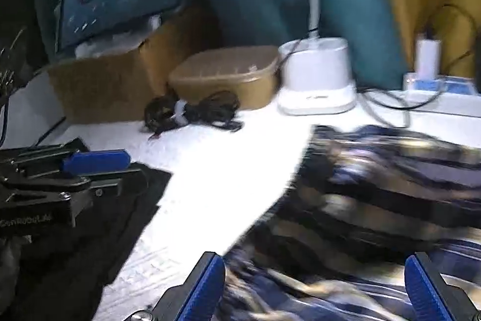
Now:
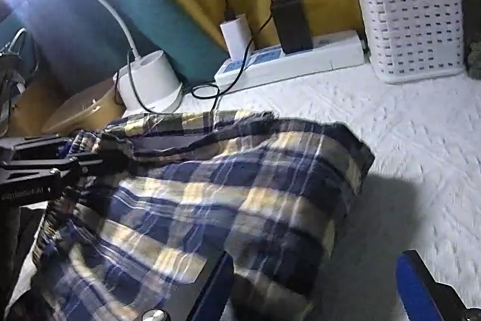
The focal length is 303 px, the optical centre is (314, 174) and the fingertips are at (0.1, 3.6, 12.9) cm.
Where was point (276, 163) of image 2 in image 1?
out of view
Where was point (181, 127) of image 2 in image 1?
[459, 160]
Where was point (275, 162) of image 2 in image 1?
out of view
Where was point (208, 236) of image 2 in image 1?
out of view
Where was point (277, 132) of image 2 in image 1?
out of view
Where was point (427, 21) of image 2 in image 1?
out of view
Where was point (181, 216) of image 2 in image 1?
out of view
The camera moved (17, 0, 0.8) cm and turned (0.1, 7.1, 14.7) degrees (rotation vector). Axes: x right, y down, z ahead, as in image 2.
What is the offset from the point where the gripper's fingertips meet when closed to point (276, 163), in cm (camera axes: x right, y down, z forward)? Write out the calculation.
Same point in image 1: out of view, so can't triangulate
Depth ≈ 16.6 cm
Right of the camera = (x − centre x) × depth / focal length = (276 − 314) × 16.6 / 303 = -2.1 cm
Down from the camera = (y − centre y) × depth / focal length = (163 − 174) × 16.6 / 303 = -0.6 cm
From the fingertips = (right, down, depth) − fingertips = (-2.1, -0.6, 16.6) − (0.1, 3.6, 12.9) = (-2.2, -4.2, 3.7) cm
Is that point where the fingertips would close? no
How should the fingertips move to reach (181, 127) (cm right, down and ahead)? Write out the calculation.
Same point in image 1: (459, 160)
Lens distortion: too large to triangulate
Depth ≈ 20.4 cm
Right of the camera ≈ -9.7 cm
Down from the camera ≈ -3.4 cm
From the fingertips = (right, down, depth) − fingertips = (-9.7, -3.4, 20.4) − (0.1, 3.6, 12.9) = (-9.8, -7.0, 7.5) cm
Is that point where the fingertips would close? no
